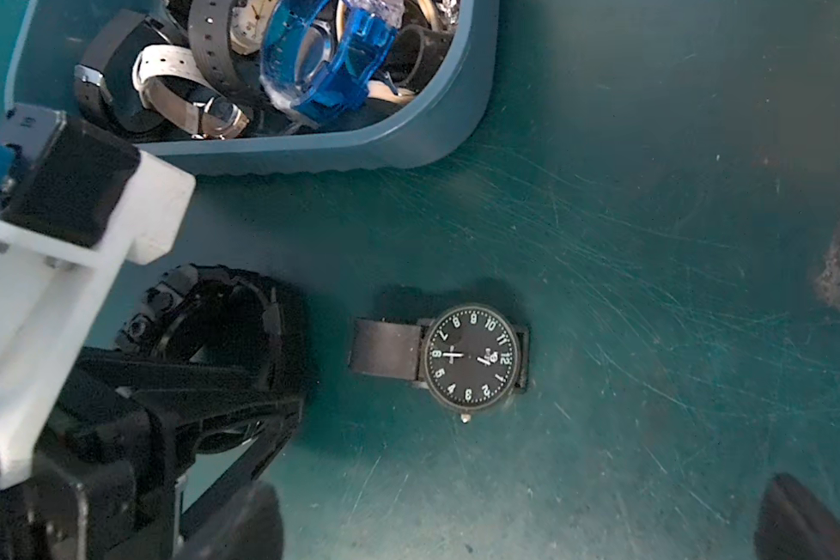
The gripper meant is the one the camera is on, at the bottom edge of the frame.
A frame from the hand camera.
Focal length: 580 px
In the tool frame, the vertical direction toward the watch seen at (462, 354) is down.
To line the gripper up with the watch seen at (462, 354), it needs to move 18 millimetres left.
